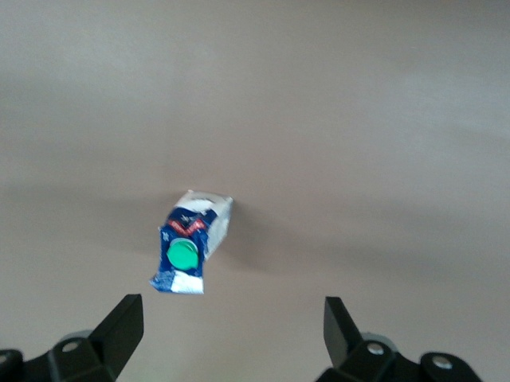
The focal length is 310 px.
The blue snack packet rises 193 mm from the tabletop.
